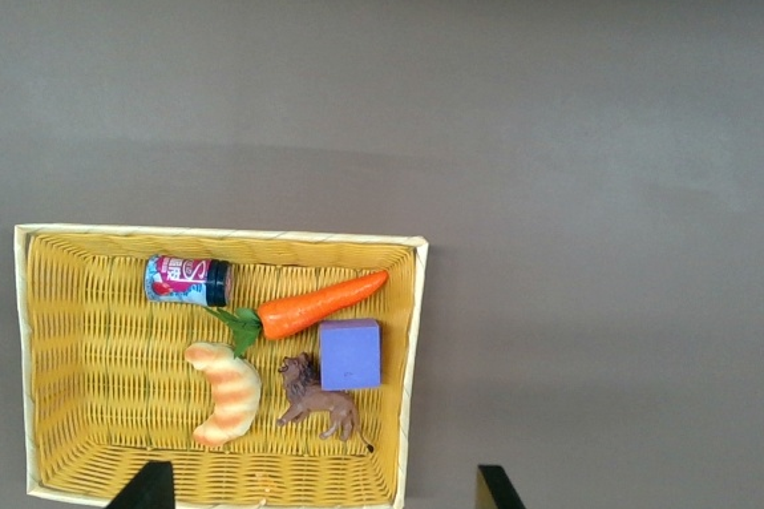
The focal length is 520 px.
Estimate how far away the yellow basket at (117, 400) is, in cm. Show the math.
Actual span: about 37.9 cm
Edges: (23, 365), (411, 378)
Apparent span = sqrt((411 - 23)^2 + (378 - 365)^2) = 388 px
Distance from the camera = focal length * actual span / apparent span = 520 * 37.9 / 388 = 50.8 cm
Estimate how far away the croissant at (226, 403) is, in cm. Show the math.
Actual span: about 10.0 cm
Edges: (220, 344), (230, 438)
Apparent span = sqrt((230 - 220)^2 + (438 - 344)^2) = 95 px
Distance from the camera = focal length * actual span / apparent span = 520 * 10.0 / 95 = 54.7 cm
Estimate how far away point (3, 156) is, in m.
0.523
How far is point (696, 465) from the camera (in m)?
0.600
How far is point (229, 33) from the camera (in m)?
0.513
